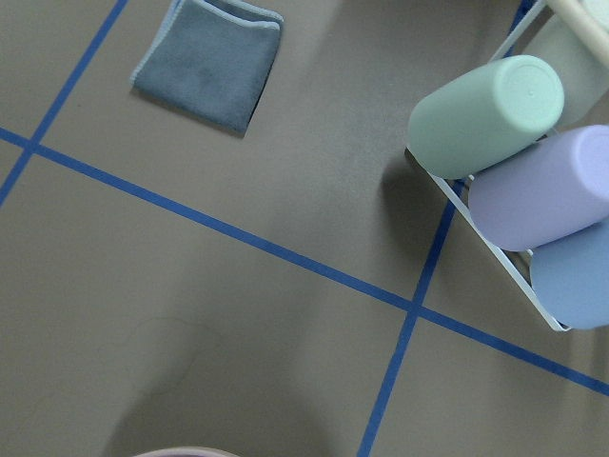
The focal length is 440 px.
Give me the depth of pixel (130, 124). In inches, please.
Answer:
17.2 in
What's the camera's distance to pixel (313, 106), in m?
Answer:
0.449 m
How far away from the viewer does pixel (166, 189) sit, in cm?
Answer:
42.5 cm
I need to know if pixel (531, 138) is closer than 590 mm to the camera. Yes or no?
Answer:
yes
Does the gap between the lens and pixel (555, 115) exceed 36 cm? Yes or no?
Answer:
no
